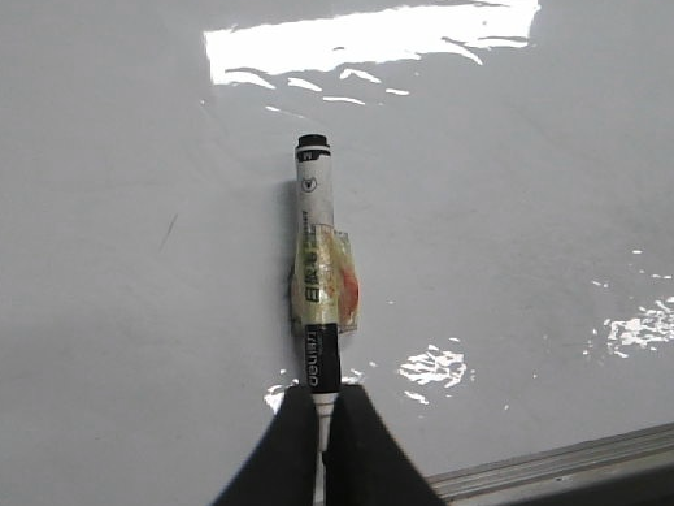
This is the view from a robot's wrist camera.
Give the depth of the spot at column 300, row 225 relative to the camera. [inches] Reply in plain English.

The spot at column 300, row 225 appears at a camera distance of 10.7 inches.

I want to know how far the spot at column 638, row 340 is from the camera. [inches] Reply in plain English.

Relative to the camera, the spot at column 638, row 340 sits at a depth of 12.3 inches.

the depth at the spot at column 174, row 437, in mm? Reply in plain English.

The depth of the spot at column 174, row 437 is 266 millimeters.

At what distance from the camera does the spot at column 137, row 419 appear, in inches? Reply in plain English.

The camera sees the spot at column 137, row 419 at a depth of 10.4 inches.

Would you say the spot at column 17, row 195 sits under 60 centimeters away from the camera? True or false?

True.

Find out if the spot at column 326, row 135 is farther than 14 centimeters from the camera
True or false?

True.

